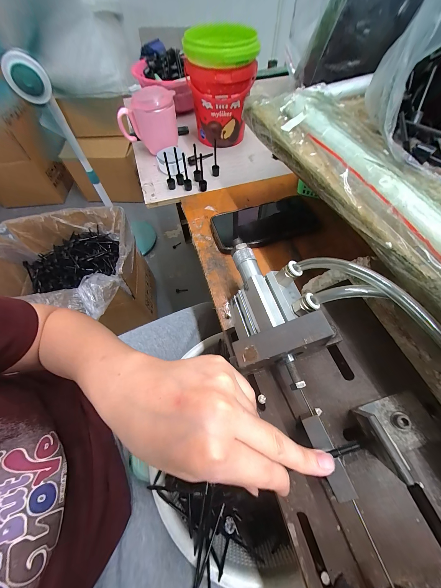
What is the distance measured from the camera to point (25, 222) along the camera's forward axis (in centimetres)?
76.9

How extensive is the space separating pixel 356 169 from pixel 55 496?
0.396 m

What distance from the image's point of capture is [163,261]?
4.028ft

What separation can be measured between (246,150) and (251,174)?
0.287 ft

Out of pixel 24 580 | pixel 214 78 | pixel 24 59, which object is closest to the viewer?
pixel 24 580

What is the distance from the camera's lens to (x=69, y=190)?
58.04 inches

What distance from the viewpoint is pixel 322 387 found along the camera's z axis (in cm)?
18.9

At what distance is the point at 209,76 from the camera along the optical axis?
1.192 feet

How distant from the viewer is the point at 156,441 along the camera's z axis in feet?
0.382

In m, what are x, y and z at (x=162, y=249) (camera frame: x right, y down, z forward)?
(-0.353, -0.272, 1.267)

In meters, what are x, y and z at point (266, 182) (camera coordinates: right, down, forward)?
(0.088, -0.210, 0.392)

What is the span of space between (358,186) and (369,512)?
246 mm

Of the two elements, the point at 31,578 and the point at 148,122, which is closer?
the point at 31,578

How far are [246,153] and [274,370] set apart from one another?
17.97 inches

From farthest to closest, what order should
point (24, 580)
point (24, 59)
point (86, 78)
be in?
point (86, 78), point (24, 59), point (24, 580)

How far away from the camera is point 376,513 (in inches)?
5.89

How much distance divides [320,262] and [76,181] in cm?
179.0

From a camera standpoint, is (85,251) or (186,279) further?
(186,279)

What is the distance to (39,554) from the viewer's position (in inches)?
6.52

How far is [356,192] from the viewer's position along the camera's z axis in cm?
16.7

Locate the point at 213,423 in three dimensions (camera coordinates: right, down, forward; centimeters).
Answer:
(-0.4, 6.8, 10.9)

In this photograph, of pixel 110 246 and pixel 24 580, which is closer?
pixel 24 580

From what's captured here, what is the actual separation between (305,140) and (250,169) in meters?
0.239
